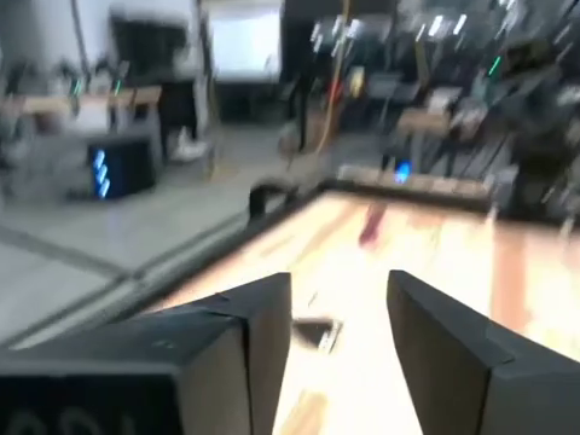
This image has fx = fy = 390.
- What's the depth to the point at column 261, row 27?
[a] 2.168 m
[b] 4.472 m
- [b] 4.472 m
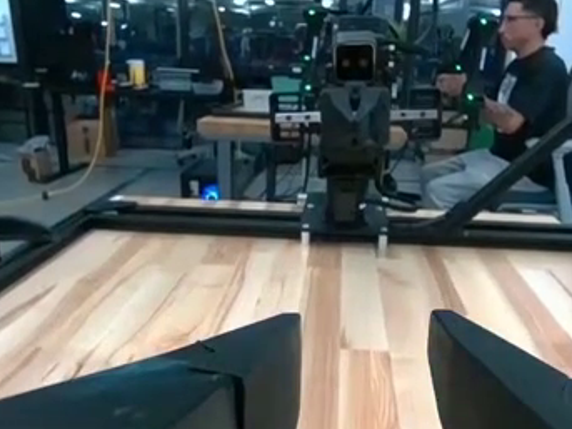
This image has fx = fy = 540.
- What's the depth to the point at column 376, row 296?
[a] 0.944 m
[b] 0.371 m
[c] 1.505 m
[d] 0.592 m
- [d] 0.592 m
